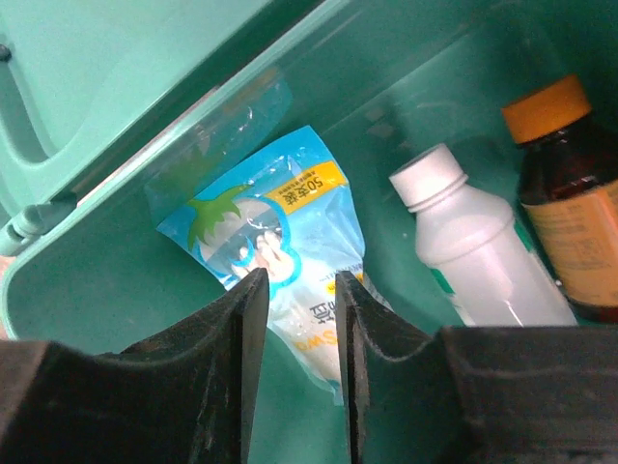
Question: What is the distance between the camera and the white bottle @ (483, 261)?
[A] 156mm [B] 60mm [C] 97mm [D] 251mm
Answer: [A]

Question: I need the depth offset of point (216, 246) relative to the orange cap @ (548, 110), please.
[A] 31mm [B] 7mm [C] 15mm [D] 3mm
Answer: [A]

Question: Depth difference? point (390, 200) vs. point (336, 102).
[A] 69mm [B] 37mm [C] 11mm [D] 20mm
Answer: [B]

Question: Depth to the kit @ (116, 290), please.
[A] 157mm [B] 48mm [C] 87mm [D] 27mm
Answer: [A]

